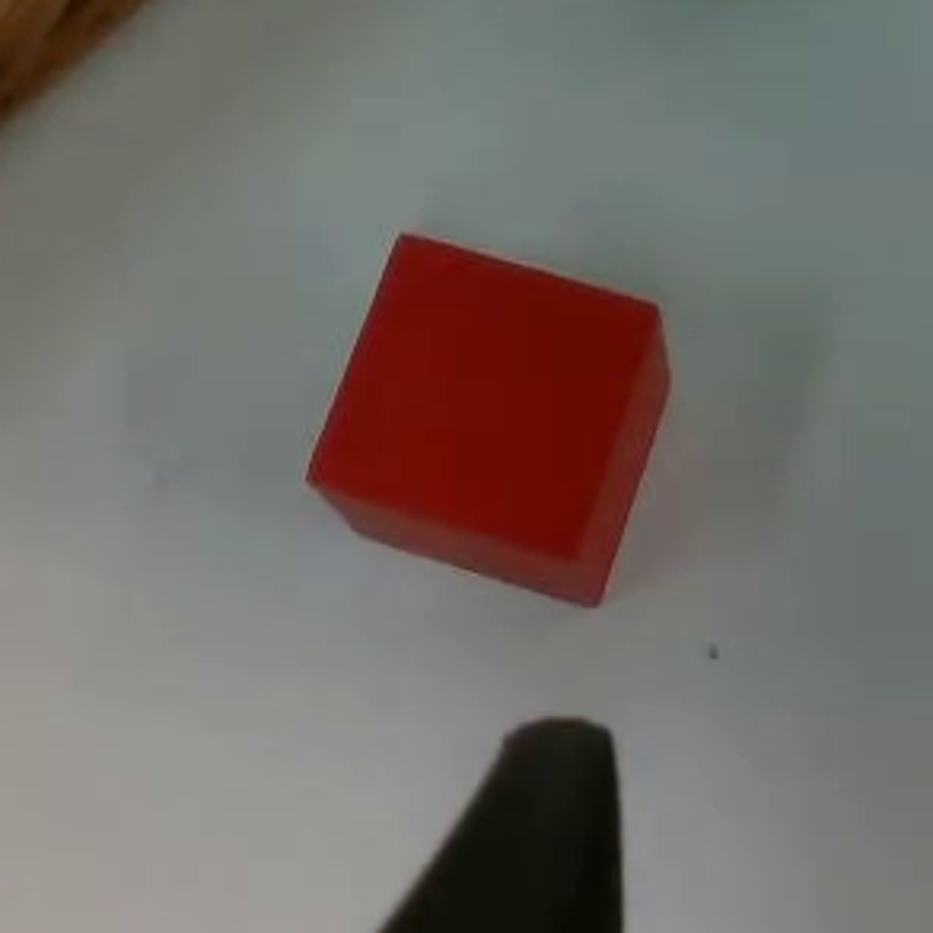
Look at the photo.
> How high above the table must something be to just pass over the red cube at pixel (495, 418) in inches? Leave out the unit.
1.9
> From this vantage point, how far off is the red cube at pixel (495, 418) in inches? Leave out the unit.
13.2
